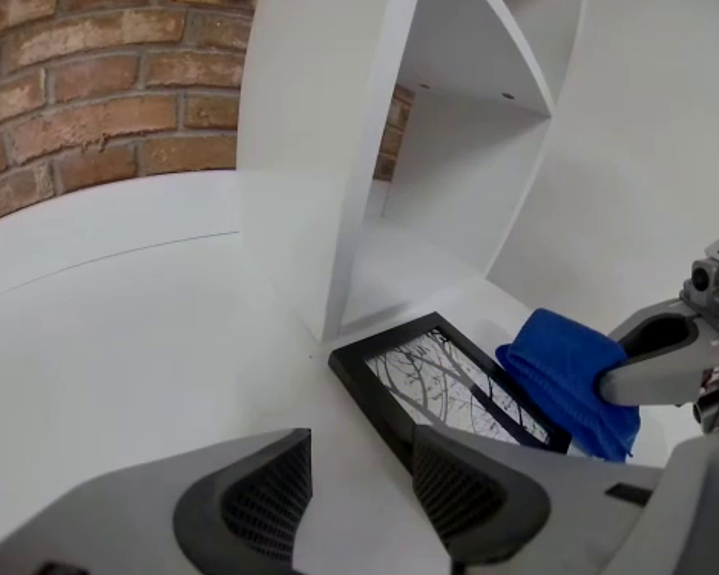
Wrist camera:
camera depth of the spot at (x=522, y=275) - 323 mm
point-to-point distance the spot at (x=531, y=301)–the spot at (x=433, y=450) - 337 mm
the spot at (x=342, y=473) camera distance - 95 mm
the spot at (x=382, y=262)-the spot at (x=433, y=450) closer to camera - The spot at (x=433, y=450)
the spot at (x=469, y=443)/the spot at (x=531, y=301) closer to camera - The spot at (x=469, y=443)
